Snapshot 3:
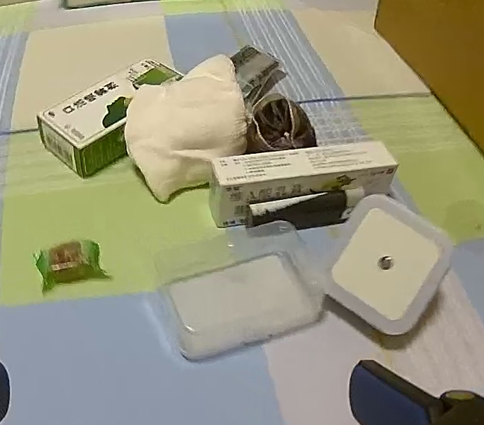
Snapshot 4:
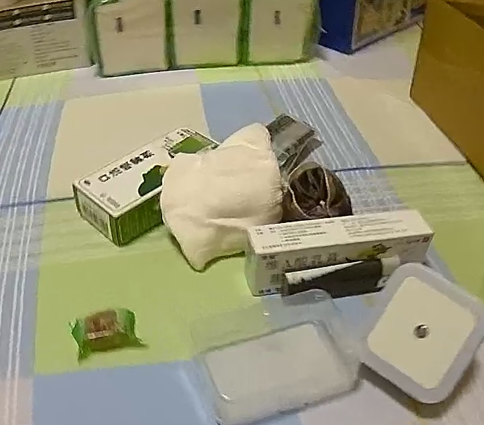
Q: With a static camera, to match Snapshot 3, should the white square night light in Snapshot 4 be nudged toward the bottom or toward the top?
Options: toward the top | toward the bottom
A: toward the top
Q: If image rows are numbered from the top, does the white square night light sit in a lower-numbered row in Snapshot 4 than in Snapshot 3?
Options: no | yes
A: no
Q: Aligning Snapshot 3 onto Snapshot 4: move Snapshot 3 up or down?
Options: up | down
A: down
